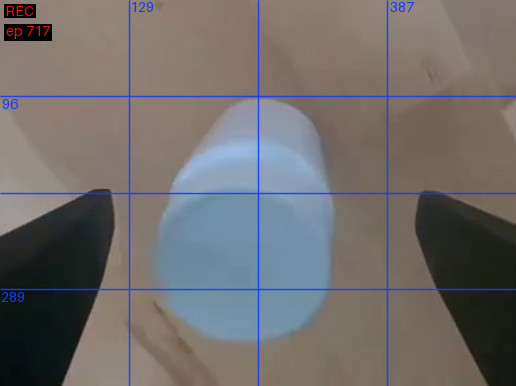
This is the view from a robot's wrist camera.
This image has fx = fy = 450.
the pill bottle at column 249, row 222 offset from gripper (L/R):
0.6 cm to the left
